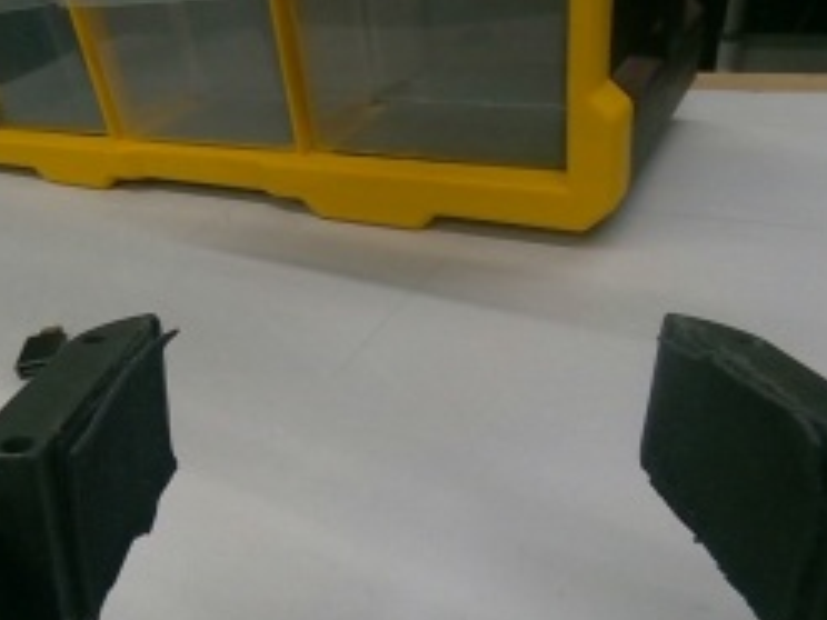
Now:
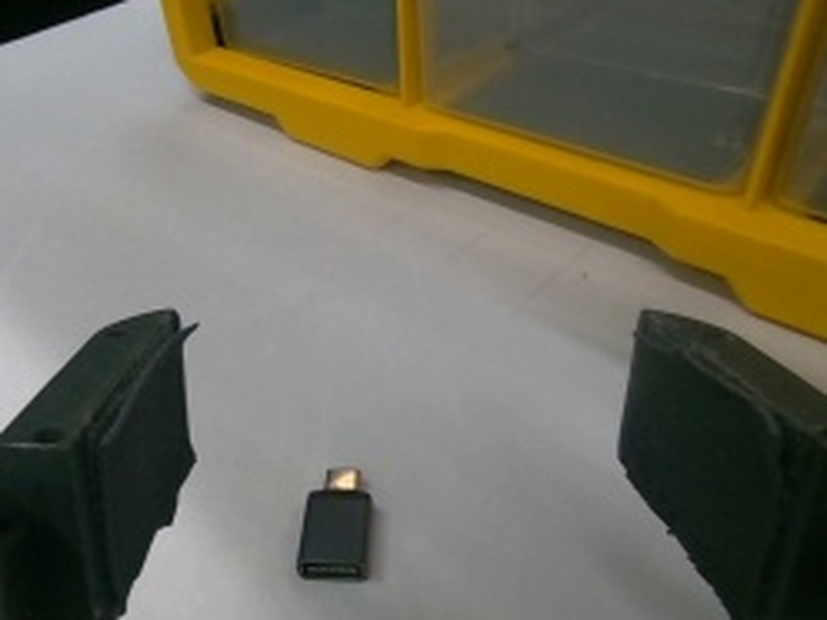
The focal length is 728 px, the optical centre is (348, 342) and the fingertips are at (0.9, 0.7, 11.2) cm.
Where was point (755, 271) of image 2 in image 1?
[316, 191]
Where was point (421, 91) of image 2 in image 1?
[122, 128]
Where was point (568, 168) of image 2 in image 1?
[208, 155]
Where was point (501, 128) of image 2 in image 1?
[173, 141]
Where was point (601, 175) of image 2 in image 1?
[227, 155]
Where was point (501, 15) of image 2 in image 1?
[183, 83]
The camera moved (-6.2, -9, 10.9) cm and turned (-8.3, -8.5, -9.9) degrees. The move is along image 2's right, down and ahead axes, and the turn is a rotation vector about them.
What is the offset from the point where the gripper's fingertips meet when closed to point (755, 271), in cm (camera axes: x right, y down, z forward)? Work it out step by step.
Match in image 1: (316, 191)
Lens distortion: small
Without the rotation = (316, 191) rotated by (8.3, 8.5, 9.9) degrees = (462, 82)
Parallax in x = 462 - 755 = -293 px
Pixels from centre = 462 - 348 = 114 px
Depth = (focal length × move right - pixels from centre × move ahead) / parallax = (728 × (-6.2) - 114 × 10.9) / (-293) = (-4513.6 - 1242.6) / (-293) = -5756.2 / (-293) = 19.6 cm
Right of the camera = (x - centre x) × depth / focal length = (755 - 348) × 19.6 / 728 = 11.0 cm
Down from the camera = (y - centre y) × depth / focal length = (271 - 342) × 19.6 / 728 = -1.9 cm
Offset = (right, down, depth) - fingertips = (11.0, -1.9, 19.6) - (0.9, 0.7, 11.2) = (10.1, -2.6, 8.4) cm
If I closed now, would that point be between the fingertips? no
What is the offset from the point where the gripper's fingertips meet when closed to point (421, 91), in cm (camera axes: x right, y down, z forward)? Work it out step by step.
Match in image 1: (122, 128)
Lens distortion: small
Without the rotation = (122, 128) rotated by (8.3, 8.5, 9.9) degrees = (276, -12)
Parallax in x = 276 - 421 = -145 px
Pixels from centre = 276 - 348 = -72 px
Depth = (focal length × move right - pixels from centre × move ahead) / parallax = (728 × (-6.2) - (-72) × 10.9) / (-145) = (-4513.6 - (-784.8)) / (-145) = -3728.8 / (-145) = 25.7 cm
Right of the camera = (x - centre x) × depth / focal length = (421 - 348) × 25.7 / 728 = 2.6 cm
Down from the camera = (y - centre y) × depth / focal length = (91 - 342) × 25.7 / 728 = -8.9 cm
Offset = (right, down, depth) - fingertips = (2.6, -8.9, 25.7) - (0.9, 0.7, 11.2) = (1.7, -9.6, 14.5) cm
If I closed now, would that point be between the fingertips? no
